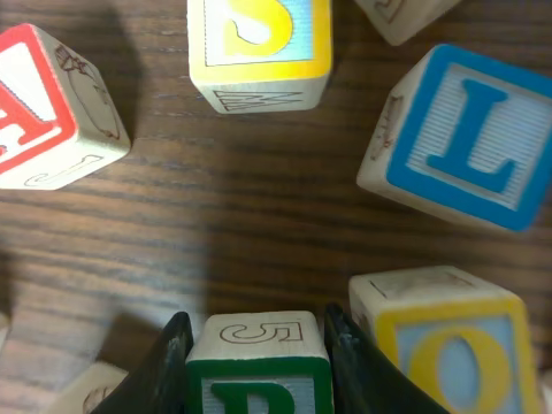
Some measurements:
[INFO] the spot at (175, 217) distance from lens: 10.8 cm
[INFO] the spot at (21, 205) depth (from camera): 10.9 cm
[INFO] estimated depth of the spot at (351, 145): 10.7 cm
[INFO] depth at the spot at (196, 206): 10.8 cm
[INFO] the spot at (545, 337) distance from lens: 10.7 cm
[INFO] measured distance the spot at (545, 337) to the spot at (21, 205): 15.7 cm
